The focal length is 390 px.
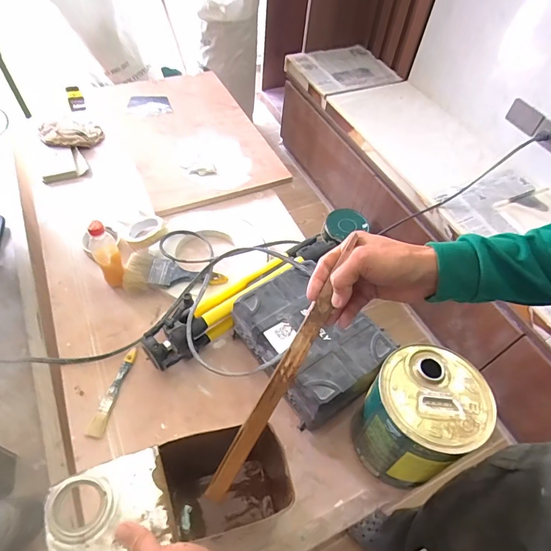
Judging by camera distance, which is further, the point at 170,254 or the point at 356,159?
the point at 356,159

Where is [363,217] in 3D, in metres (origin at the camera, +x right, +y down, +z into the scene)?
(0.353, -0.231, 1.568)

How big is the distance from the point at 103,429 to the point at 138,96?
1.038 m

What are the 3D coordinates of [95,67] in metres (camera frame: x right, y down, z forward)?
(-0.778, -0.900, 1.701)

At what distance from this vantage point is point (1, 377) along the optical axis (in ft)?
2.989

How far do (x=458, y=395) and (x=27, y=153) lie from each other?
1.209m

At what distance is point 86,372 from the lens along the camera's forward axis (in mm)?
760

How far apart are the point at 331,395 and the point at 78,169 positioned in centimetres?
91.5

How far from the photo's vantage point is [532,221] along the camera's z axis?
1.235m

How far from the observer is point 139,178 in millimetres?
1058

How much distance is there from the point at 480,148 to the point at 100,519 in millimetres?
1691

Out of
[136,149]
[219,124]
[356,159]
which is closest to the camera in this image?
[136,149]

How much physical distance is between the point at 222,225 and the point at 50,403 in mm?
556

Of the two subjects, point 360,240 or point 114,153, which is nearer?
point 360,240

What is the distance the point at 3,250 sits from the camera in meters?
1.125

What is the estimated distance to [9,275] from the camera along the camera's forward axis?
1067 mm

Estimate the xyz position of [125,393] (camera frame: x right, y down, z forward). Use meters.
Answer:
(-0.280, 0.220, 0.733)

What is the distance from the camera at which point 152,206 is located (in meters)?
1.009

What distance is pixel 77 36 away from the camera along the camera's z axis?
1.680 metres

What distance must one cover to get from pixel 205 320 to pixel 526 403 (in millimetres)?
997

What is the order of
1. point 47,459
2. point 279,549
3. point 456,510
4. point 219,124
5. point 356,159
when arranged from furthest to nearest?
point 356,159 → point 219,124 → point 47,459 → point 456,510 → point 279,549

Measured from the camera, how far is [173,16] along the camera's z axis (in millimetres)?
1835

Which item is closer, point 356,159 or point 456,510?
point 456,510
